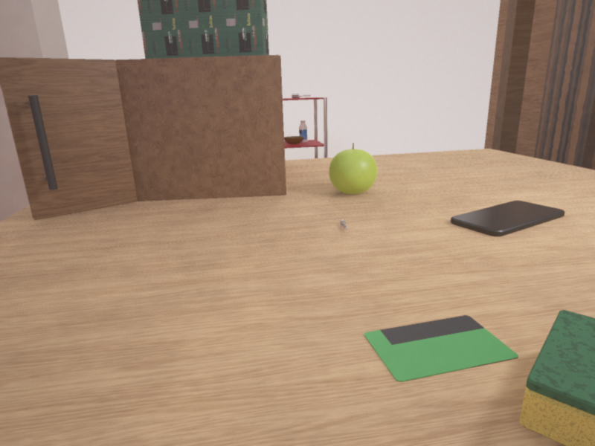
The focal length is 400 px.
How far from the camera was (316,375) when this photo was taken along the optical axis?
25.0 cm

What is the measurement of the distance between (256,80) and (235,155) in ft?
0.404

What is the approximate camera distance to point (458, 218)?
0.512 metres

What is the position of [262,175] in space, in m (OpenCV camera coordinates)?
(-0.058, -0.080, 0.679)

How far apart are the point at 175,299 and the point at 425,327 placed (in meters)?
0.205

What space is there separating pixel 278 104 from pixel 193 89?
0.443ft

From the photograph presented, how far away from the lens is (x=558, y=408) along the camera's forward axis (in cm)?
19.1

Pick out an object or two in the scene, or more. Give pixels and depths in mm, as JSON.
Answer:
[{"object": "card", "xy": [437, 347], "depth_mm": 271}, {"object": "phone", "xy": [506, 218], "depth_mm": 508}]

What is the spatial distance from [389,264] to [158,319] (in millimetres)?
222

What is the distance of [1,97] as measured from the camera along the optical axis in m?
1.450

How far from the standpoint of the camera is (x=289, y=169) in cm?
92.9

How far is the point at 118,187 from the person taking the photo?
65.1cm

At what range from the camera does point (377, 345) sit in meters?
0.276

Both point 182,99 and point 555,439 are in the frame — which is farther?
point 182,99

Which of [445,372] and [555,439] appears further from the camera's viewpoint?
[445,372]

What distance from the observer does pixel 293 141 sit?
239.5cm

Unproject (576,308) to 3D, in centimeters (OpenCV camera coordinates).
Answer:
(21.7, 6.7, 31.4)
